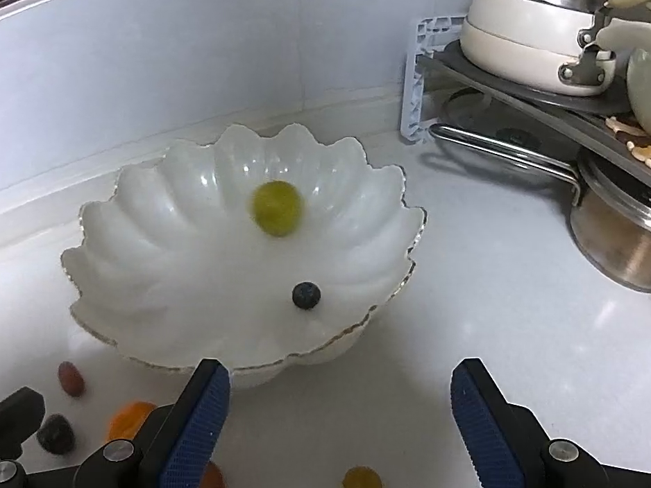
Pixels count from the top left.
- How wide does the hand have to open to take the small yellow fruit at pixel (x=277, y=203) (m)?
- 0.048 metres
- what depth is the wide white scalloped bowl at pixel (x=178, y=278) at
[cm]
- 35.0 centimetres
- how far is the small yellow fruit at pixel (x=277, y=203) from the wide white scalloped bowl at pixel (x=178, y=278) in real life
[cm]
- 11.0 centimetres
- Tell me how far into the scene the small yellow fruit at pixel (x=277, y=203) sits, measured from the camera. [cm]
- 37.7 centimetres
